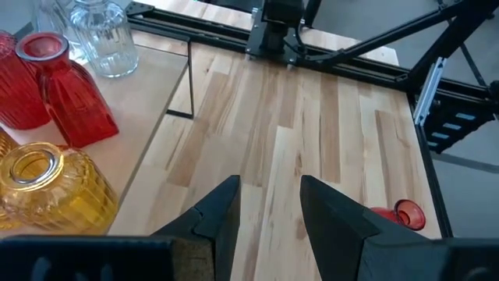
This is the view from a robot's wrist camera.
Centering the tool tip on the red vase at (76, 108) calls for a sideways translation of 18cm to the left.
To reach the ribbed yellow vase at (58, 194), the hand has to go left.
In the gripper's forward direction, the gap from the tips to the ribbed yellow vase at (58, 194) measures 5cm.
Ignoring sideways offset, the red vase at (76, 108) is ahead of the fingertips along the approach axis by 15cm.
